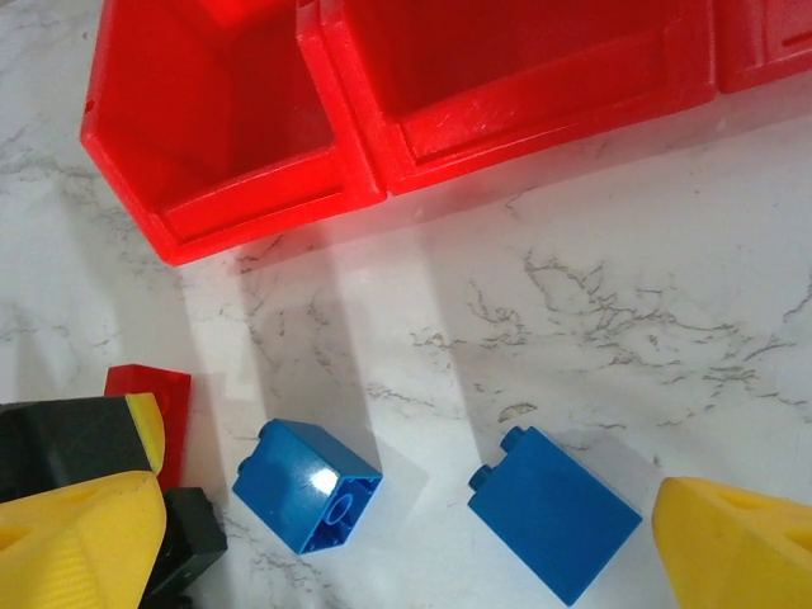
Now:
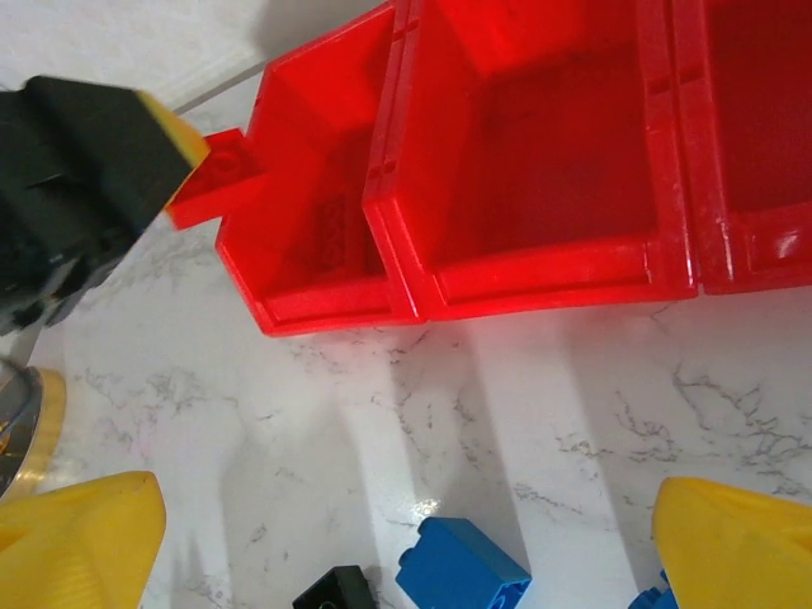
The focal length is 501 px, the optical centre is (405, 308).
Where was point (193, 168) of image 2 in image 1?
moved
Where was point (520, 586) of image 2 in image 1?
[369, 484]
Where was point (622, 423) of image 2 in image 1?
[475, 311]
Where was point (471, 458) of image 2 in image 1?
[324, 363]
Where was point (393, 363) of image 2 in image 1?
[244, 272]
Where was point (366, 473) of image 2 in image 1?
[212, 391]
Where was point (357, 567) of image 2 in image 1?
[199, 490]
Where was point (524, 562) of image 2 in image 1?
[374, 461]
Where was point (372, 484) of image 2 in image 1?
[219, 401]
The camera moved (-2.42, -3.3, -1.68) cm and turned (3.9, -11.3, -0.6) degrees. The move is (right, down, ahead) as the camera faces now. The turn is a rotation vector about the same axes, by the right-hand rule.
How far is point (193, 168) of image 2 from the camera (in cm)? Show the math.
Match in image 1: it moved, so can't triangulate
Estimated depth ≈ 19.4 cm
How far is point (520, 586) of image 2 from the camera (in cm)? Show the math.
Match in image 1: (369, 484)
Lens distortion: small
Corrected for the turn = (369, 484) rotated by (-3.9, 11.3, 0.6) degrees = (467, 525)
Disparity in y = 525 - 586 = -61 px
Pixels from centre = 525 - 308 = 217 px
Depth = (focal length * move down - pixels from centre * move ahead) / disparity = (501 * (-3.3) - 217 * (-1.68)) / (-61) = (-1653.3 - (-364.56)) / (-61) = -1288.74 / (-61) = 21.1 cm
